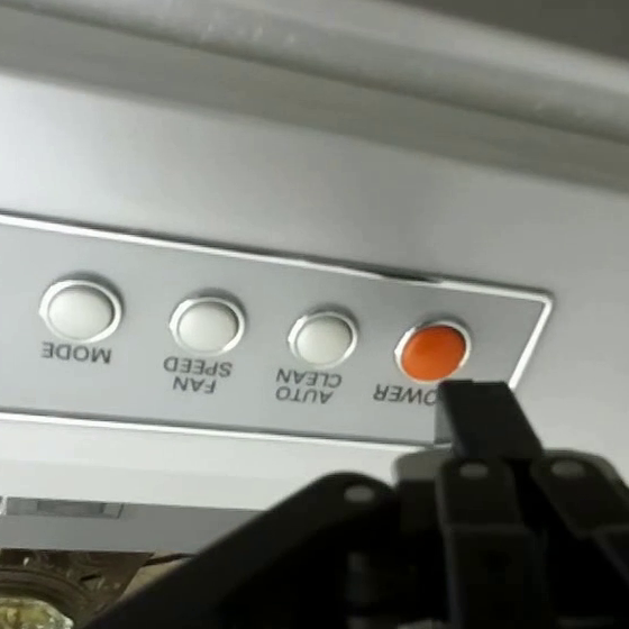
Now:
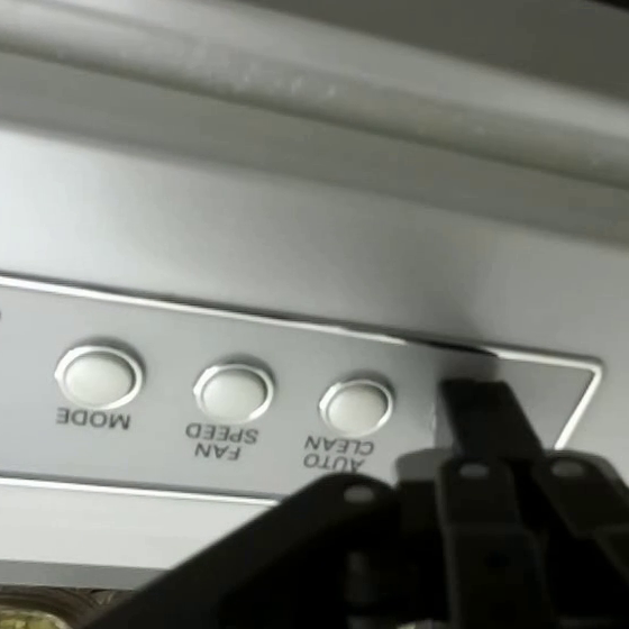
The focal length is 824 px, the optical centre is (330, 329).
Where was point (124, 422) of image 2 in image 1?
[105, 356]
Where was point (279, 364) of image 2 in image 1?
[248, 297]
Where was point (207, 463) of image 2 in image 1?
[184, 396]
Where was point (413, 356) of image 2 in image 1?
[375, 289]
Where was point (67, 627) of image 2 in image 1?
[59, 614]
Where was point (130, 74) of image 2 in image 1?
[103, 23]
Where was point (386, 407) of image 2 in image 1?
[351, 339]
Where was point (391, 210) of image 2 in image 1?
[348, 147]
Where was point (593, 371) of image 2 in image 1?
[544, 303]
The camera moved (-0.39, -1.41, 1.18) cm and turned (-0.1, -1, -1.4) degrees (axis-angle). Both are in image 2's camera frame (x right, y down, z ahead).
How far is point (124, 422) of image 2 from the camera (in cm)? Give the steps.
Match in image 1: (105, 356)
Lens distortion: small
Corrected for the turn = (105, 356) rotated by (0.1, 1, 1.4) degrees = (120, 349)
Disparity in y = 349 - 422 = -73 px
Pixels from centre = 349 - 329 = 20 px
Depth = (focal length * move down - pixels from centre * move ahead) / disparity = (824 * (-1.41) - 20 * 1.18) / (-73) = (-1161.84 - 23.6) / (-73) = -1185.44 / (-73) = 16.2 cm
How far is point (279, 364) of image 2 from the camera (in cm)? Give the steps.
Match in image 1: (248, 297)
Lens distortion: small
Corrected for the turn = (248, 297) rotated by (0.1, 1, 1.4) degrees = (263, 294)
Disparity in y = 294 - 364 = -70 px
Pixels from centre = 294 - 329 = -35 px
Depth = (focal length * move down - pixels from centre * move ahead) / disparity = (824 * (-1.41) - (-35) * 1.18) / (-70) = (-1161.84 - (-41.3)) / (-70) = -1120.54 / (-70) = 16.0 cm
